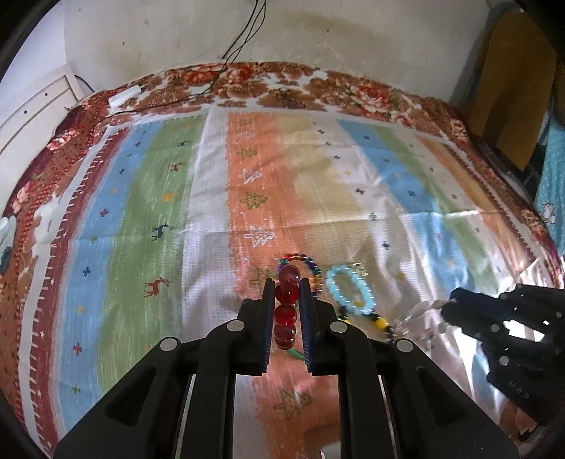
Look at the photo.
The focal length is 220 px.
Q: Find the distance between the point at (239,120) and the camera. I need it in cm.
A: 49.2cm or so.
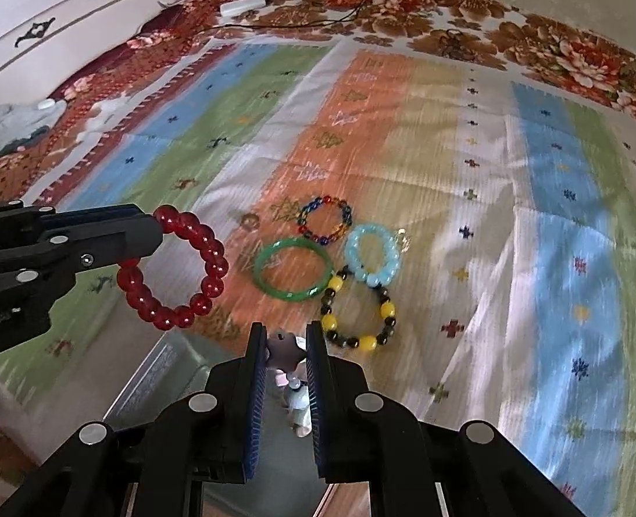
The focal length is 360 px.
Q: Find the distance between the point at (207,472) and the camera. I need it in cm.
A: 6.4cm or so.
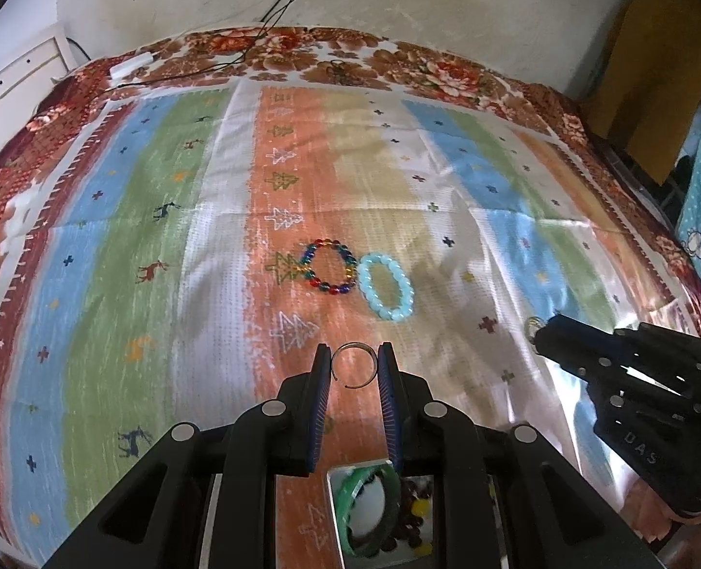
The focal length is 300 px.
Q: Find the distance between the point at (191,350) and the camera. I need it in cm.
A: 21.5cm or so.
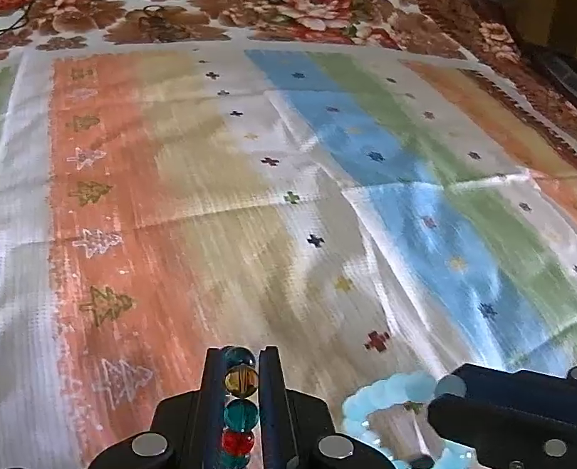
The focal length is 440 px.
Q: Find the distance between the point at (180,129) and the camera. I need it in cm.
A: 49.2cm or so.
